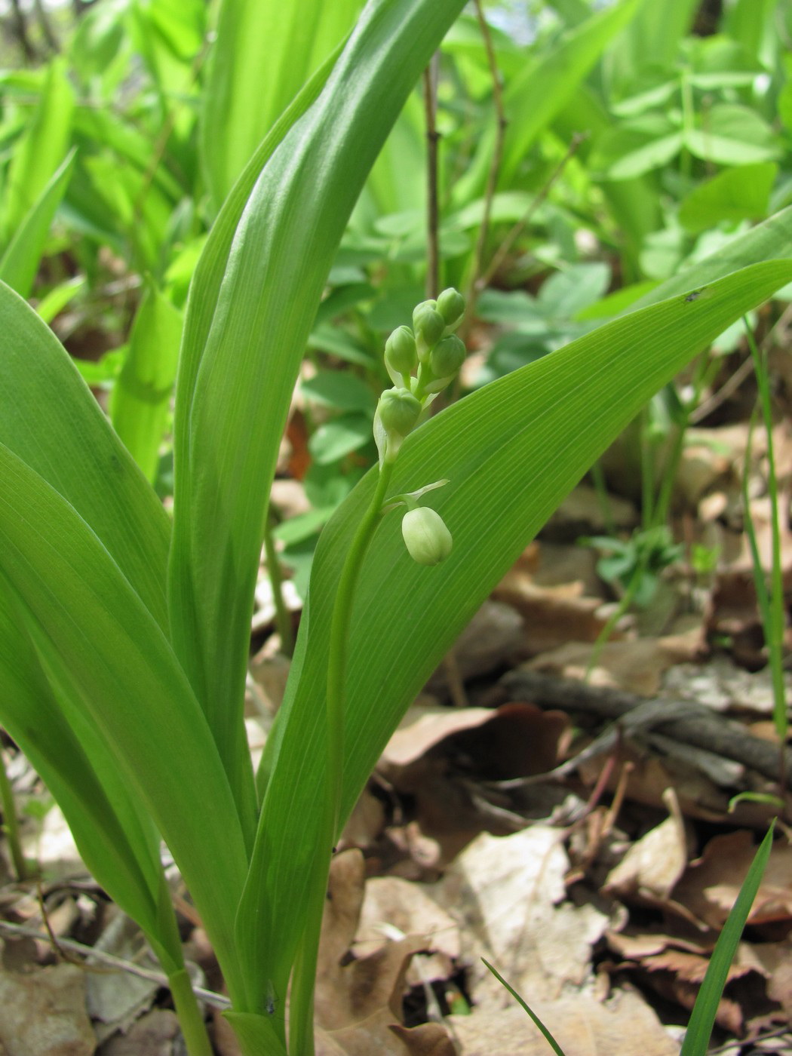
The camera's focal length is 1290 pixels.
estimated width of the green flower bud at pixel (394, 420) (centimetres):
0.7
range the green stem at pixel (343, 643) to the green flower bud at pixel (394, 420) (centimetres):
4.2
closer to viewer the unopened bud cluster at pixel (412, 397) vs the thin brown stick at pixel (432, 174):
unopened bud cluster
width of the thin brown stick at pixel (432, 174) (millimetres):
3
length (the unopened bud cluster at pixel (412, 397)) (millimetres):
42
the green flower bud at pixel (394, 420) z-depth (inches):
8.3
